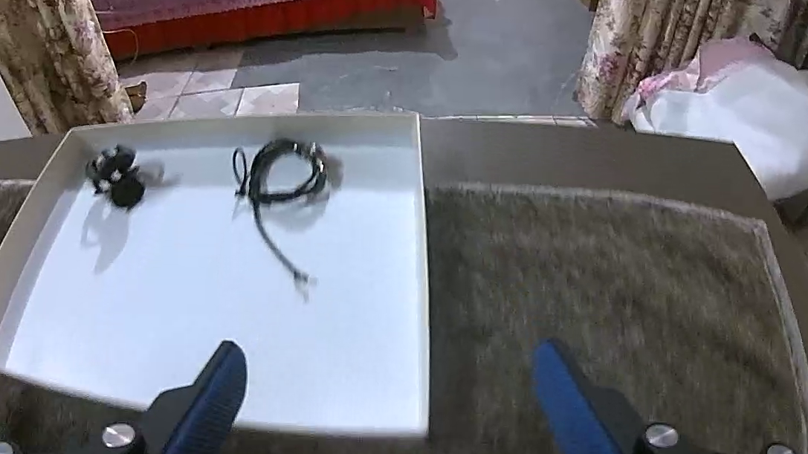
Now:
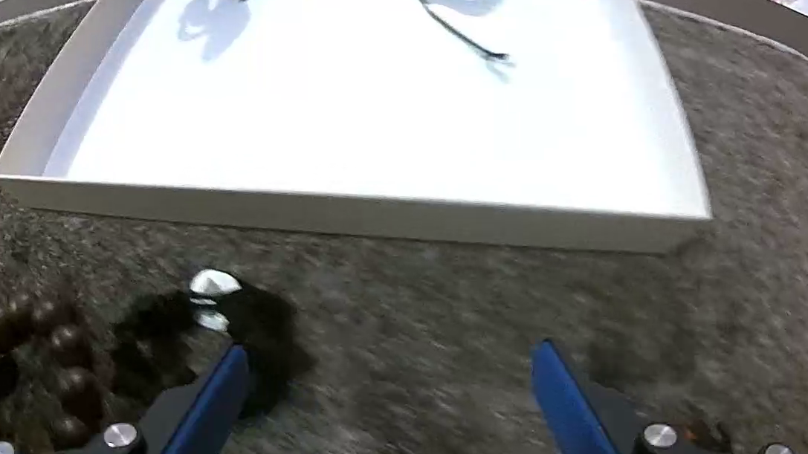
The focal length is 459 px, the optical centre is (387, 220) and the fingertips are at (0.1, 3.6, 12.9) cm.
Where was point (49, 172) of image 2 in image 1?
out of view
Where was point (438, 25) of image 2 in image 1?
[265, 244]
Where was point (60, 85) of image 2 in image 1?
[1, 276]
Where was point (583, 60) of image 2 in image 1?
[380, 273]
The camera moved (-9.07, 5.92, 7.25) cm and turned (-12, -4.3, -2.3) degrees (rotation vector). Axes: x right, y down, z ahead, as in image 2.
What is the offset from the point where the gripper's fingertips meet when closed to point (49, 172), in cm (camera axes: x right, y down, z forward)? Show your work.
Match in image 1: out of view, so can't triangulate
Estimated depth ≈ 21.0 cm
Right of the camera ≈ -19.4 cm
Down from the camera ≈ -2.8 cm
From the fingertips = (right, down, depth) - fingertips = (-19.4, -2.8, 21.0) - (0.1, 3.6, 12.9) = (-19.5, -6.4, 8.1) cm
Is that point where the fingertips would close? no
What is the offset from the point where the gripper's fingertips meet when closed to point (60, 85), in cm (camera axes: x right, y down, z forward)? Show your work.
Match in image 1: (1, 276)
Lens distortion: too large to triangulate
Estimated depth ≈ 21.6 cm
Right of the camera ≈ -19.7 cm
Down from the camera ≈ -8.1 cm
From the fingertips = (right, down, depth) - fingertips = (-19.7, -8.1, 21.6) - (0.1, 3.6, 12.9) = (-19.8, -11.7, 8.7) cm
Is that point where the fingertips would close? no
